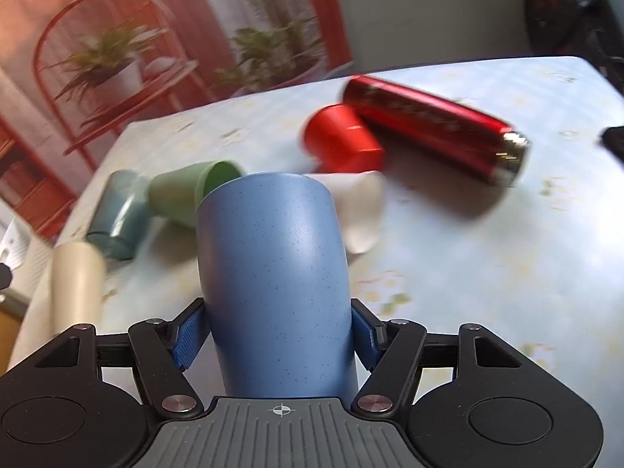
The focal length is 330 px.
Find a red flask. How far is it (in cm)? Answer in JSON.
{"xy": [436, 124], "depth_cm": 26.4}
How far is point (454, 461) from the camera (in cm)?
3.9
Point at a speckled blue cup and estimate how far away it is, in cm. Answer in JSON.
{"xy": [275, 273], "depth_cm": 10.8}
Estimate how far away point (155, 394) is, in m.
0.059
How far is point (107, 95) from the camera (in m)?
0.779
